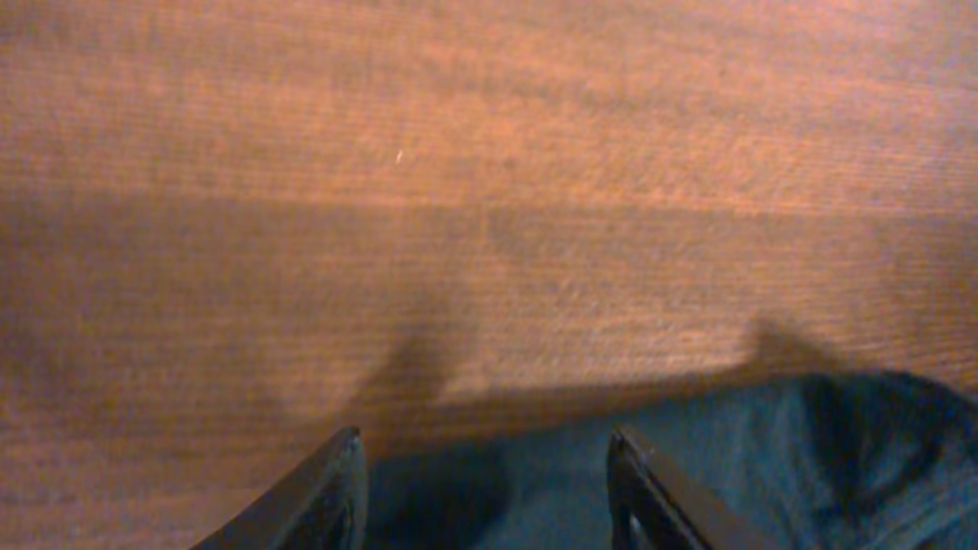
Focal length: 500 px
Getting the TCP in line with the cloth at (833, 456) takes 9.8 cm right and 3.5 cm down.
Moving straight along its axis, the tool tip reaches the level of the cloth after 3.2 cm.
